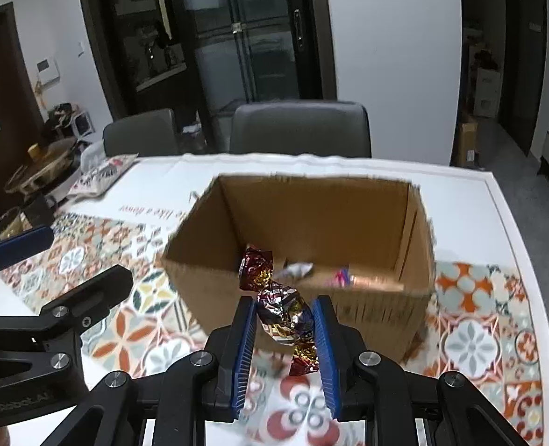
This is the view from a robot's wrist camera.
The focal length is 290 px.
Verify: the foil-wrapped candy @ (284, 309) has smaller depth from the camera than the surface at (335, 239). Answer yes or no.
yes
What's the z-distance of the surface at (234, 35) from the camera? Give it in millimetres. A rough figure will do. Write numbers in words.
one thousand two hundred ninety-nine millimetres
what is distance of the surface at (218, 278) to the camera
Give it in millimetres. A rough figure will do. Write numbers in words.
two hundred twenty-eight millimetres
What distance is the surface at (374, 33) from the camera at? Give it in millimetres. A rough figure will do. Write numbers in words.
one thousand six millimetres
Which sits in front relative to the camera, the surface at (158, 299) or the surface at (192, 115)?
the surface at (158, 299)
Tell me the distance from the viewpoint to the surface at (227, 38). Give it in millimetres. A rough figure will do. Write numbers in words.
one thousand three hundred eighteen millimetres
